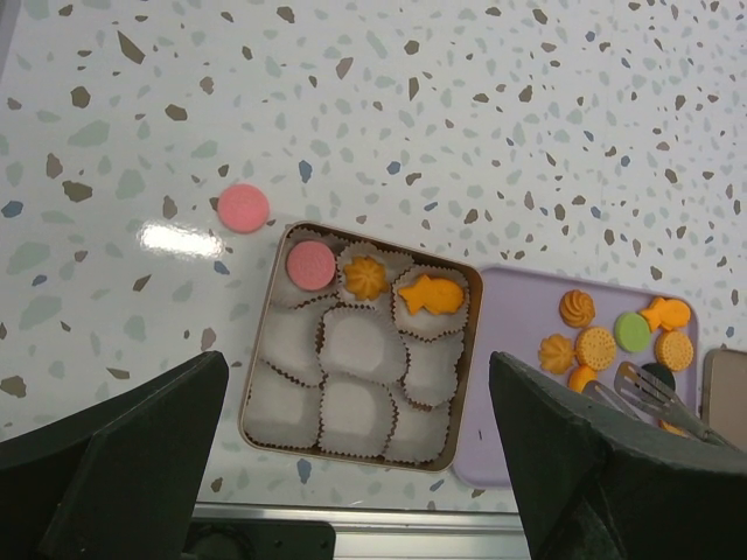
True or false: from the camera, it is false that the fish cookie at pixel (430,296) is right of the swirl cookie at pixel (577,308)?
true
Suppose the image were accidentally flipped horizontally. Would the fish cookie at pixel (430,296) then show up to the right or left of the pink cookie at pixel (309,264)?
left
After a 180-degree roll of the camera about its lens axis, is the pink cookie at pixel (309,264) pictured to the left or right of the swirl cookie at pixel (577,308)?
right
